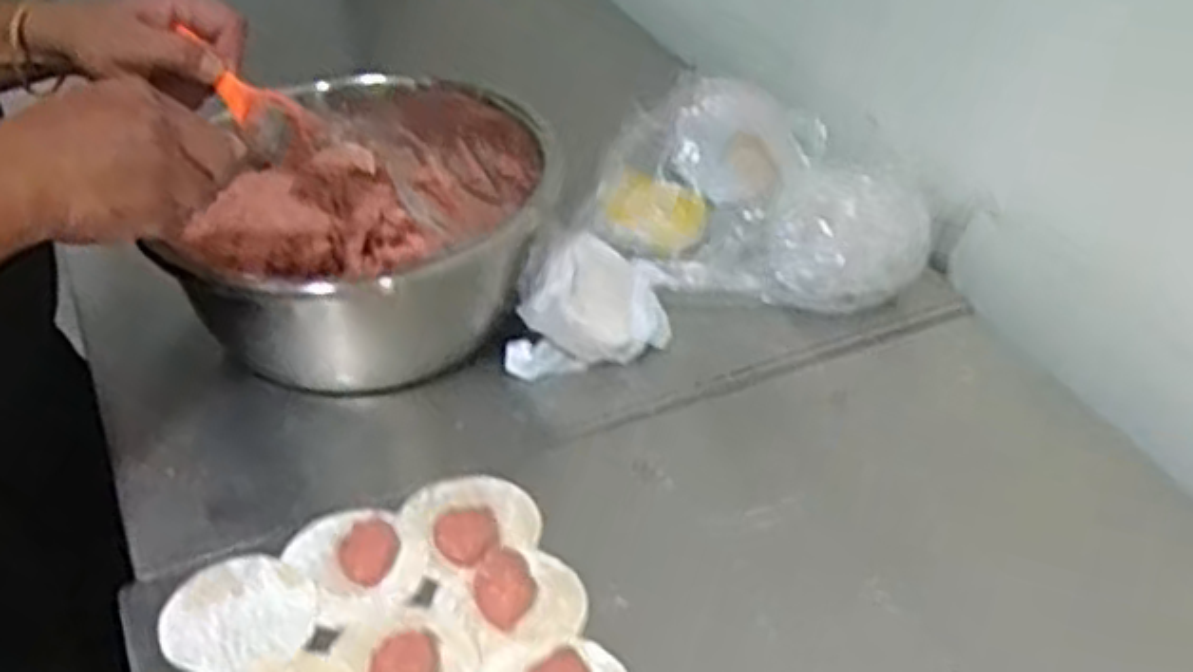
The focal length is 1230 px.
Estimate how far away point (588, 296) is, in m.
0.845
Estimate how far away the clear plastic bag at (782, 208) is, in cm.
95.0
